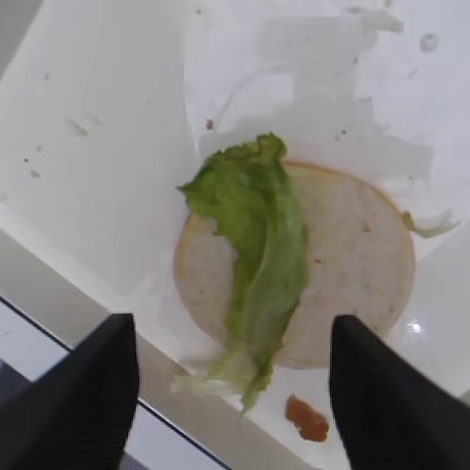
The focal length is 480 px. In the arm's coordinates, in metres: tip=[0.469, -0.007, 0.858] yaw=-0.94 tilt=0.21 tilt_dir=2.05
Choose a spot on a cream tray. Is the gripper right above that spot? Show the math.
Cream tray: at (66, 197)
Spot straight below the gripper: (257, 280)
Offset right in the picture ≈ -0.090 m
Offset up in the picture ≈ 0.010 m
Picture right, in the arm's axes = (cos(yaw), sin(yaw)) = (cos(-0.94), sin(-0.94)) = (0.590, -0.808)
Picture up, in the arm's axes = (-sin(yaw), cos(yaw)) = (0.808, 0.590)
Move = offset right × picture right + offset up × picture up = -0.090 × (0.590, -0.808) + 0.010 × (0.808, 0.590) = (-0.045, 0.079) m
Goal = tip + move = (0.469, -0.007) + (-0.045, 0.079) = (0.424, 0.072) m
Distance to move = √((-0.045)² + 0.079²) = 0.091 m
Lined up (within 0.02 m)? 0.091 ≥ 0.02, so no
